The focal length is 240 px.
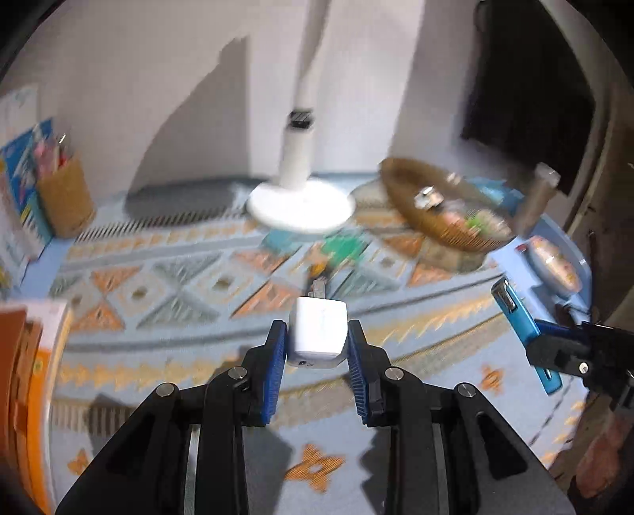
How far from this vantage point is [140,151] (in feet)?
0.990

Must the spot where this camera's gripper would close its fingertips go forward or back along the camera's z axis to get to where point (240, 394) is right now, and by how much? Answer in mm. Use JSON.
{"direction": "back", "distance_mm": 61}

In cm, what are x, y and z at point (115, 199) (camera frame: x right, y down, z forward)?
(-36.8, -11.9, 32.6)

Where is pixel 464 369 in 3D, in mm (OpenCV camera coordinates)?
(153, 108, 198)

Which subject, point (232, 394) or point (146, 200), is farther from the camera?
point (146, 200)

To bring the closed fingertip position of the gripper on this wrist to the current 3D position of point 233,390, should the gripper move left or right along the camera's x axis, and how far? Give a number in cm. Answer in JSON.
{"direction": "left", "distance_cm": 2.6}

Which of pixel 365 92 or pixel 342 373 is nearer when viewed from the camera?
pixel 342 373

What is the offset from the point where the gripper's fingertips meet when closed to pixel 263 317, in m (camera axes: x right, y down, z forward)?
(-0.048, 0.015, 0.090)

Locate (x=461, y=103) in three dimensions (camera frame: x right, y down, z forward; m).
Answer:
(0.331, -0.363, 0.384)

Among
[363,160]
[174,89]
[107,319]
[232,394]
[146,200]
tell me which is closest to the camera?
[232,394]

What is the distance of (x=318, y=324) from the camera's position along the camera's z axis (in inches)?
4.25

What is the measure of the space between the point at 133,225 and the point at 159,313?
7.17 inches

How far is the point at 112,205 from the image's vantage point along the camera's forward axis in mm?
318

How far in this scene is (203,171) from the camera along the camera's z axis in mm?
373

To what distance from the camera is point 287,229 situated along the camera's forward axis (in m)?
0.304

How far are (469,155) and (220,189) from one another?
0.592 meters

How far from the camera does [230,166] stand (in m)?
0.385

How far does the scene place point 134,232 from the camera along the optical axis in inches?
11.03

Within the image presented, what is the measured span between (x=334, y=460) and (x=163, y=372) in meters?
0.153

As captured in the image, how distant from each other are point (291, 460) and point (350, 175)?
0.467 meters

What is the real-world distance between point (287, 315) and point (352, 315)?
2.53 inches

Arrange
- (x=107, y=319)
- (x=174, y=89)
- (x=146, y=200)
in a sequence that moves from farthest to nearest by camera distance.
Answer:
(x=146, y=200) > (x=174, y=89) > (x=107, y=319)

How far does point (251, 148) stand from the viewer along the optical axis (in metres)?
0.374

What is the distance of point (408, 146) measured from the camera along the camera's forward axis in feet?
1.466

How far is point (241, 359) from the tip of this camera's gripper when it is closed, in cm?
9.4

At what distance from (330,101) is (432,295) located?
0.346m

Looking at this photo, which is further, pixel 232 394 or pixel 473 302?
pixel 473 302
